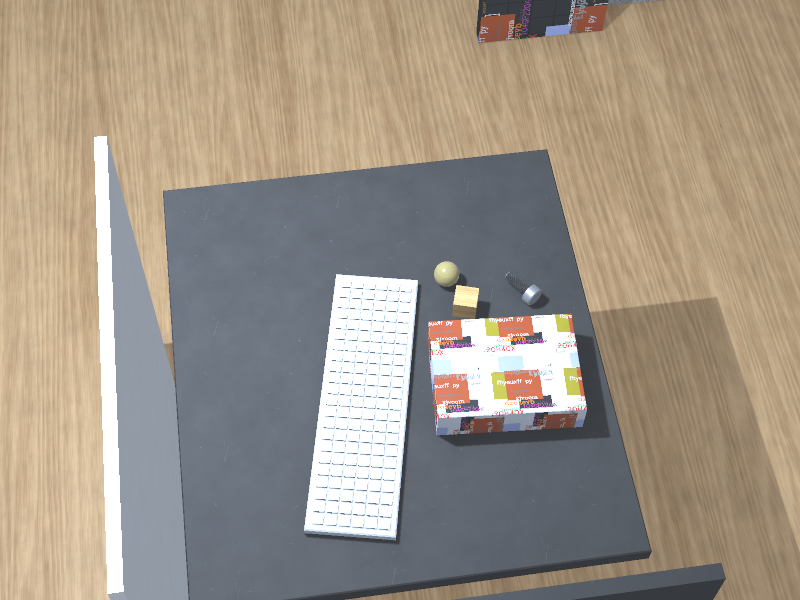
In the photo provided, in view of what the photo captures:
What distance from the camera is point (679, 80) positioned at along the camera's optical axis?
10.693 ft

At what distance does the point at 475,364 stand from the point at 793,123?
1.559 meters

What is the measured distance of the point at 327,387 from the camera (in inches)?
78.78

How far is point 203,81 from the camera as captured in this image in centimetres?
324.1

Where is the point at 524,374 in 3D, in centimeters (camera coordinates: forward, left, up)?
(196.8, -18.4, -11.0)

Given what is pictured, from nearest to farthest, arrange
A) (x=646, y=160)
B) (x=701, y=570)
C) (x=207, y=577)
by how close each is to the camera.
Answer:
(x=701, y=570) → (x=207, y=577) → (x=646, y=160)

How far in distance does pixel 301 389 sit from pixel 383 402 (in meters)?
0.129

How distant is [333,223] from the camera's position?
2.180 meters

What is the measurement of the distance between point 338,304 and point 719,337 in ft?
3.663

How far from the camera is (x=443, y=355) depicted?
78.10 inches

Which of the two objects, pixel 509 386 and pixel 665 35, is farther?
pixel 665 35

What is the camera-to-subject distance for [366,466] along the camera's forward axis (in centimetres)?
193.2

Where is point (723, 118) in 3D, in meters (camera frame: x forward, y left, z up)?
(3.196, -0.775, 0.435)

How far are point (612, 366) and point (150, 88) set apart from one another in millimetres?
1302

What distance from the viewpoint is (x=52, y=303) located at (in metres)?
2.896

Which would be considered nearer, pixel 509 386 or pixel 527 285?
pixel 509 386

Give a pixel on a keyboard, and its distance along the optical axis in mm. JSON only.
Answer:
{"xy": [363, 409], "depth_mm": 1982}

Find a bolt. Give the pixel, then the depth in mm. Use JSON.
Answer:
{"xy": [524, 288], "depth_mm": 2091}

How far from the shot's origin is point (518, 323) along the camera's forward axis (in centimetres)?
201.5
